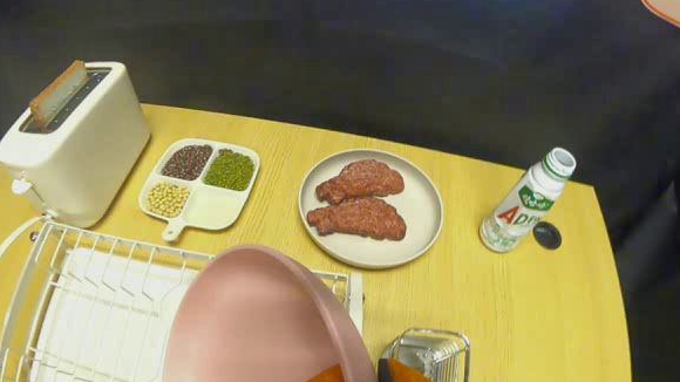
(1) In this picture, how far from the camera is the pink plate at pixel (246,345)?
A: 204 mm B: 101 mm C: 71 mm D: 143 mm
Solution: A: 204 mm
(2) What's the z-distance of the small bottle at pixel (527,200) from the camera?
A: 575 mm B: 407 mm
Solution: B: 407 mm
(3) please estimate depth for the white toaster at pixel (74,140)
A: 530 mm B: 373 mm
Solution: B: 373 mm
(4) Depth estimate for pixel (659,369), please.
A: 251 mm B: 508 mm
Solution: B: 508 mm
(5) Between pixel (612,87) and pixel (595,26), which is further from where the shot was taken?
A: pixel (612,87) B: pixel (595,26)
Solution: A: pixel (612,87)
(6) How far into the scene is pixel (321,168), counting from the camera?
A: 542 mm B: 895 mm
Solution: A: 542 mm
